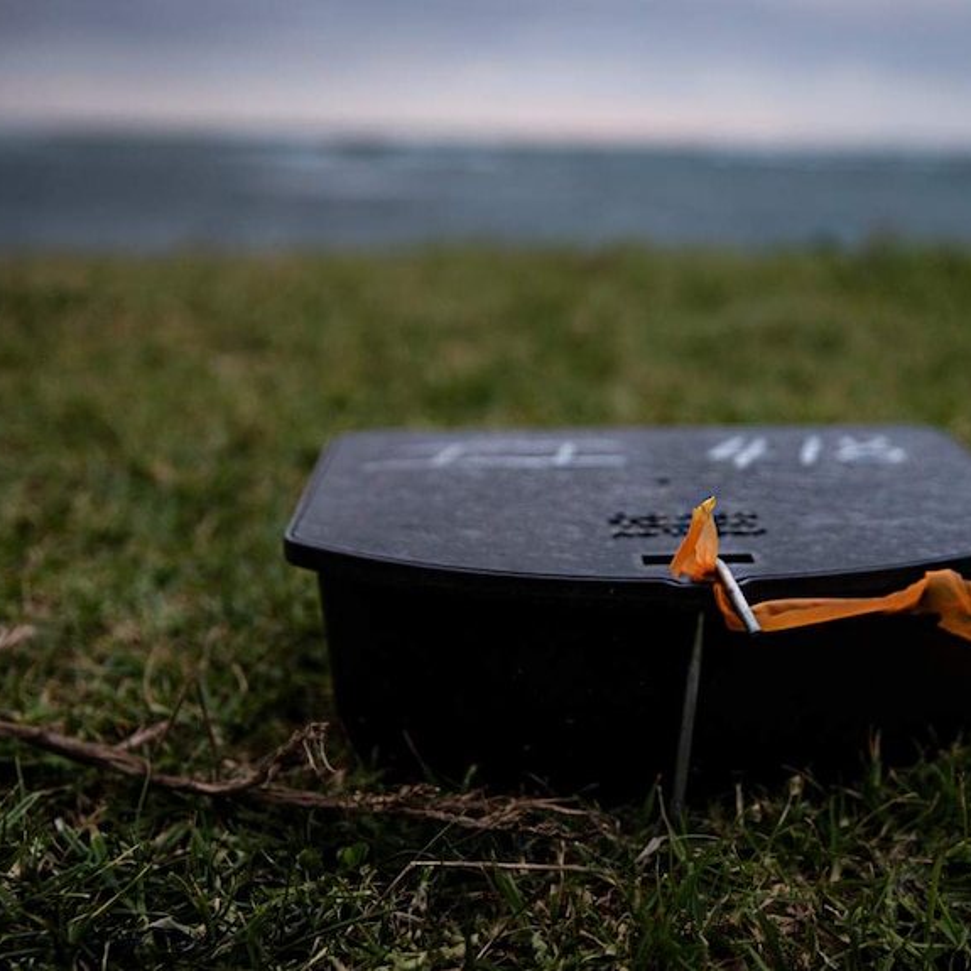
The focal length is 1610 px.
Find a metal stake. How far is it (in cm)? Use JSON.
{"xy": [688, 721], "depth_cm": 46.1}
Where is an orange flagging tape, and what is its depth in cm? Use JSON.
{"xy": [960, 618], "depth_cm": 46.5}
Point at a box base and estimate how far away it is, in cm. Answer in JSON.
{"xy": [635, 688], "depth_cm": 46.4}
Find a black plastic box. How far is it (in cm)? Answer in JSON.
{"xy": [603, 629], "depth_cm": 45.6}
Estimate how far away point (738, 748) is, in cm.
47.9
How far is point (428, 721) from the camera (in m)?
0.478
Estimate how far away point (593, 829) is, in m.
0.466
